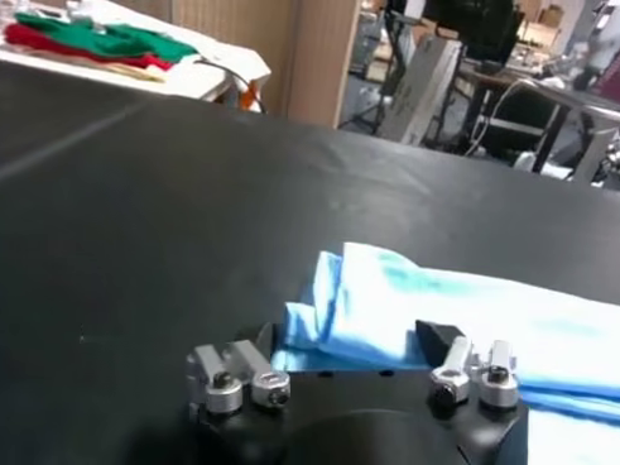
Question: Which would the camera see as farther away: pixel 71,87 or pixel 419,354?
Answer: pixel 71,87

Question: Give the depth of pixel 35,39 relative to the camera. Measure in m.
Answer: around 0.619 m

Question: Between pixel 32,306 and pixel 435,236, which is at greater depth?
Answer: pixel 435,236

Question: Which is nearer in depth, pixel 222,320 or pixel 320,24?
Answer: pixel 222,320

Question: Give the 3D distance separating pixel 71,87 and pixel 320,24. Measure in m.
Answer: around 1.224 m

